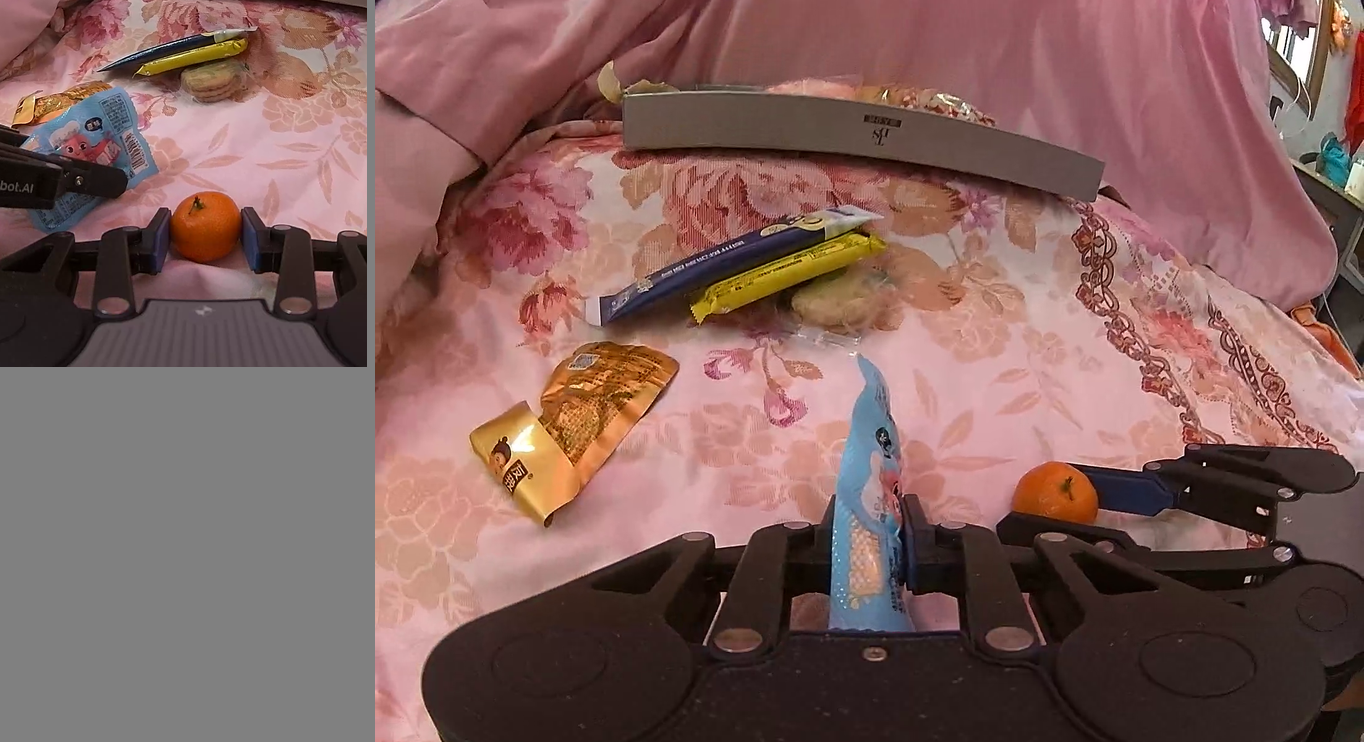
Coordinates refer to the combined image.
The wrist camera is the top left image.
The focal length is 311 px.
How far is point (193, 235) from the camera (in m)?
0.119
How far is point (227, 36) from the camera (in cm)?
26.4
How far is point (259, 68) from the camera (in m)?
0.284
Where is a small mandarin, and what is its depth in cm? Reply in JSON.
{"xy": [205, 231], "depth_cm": 11.9}
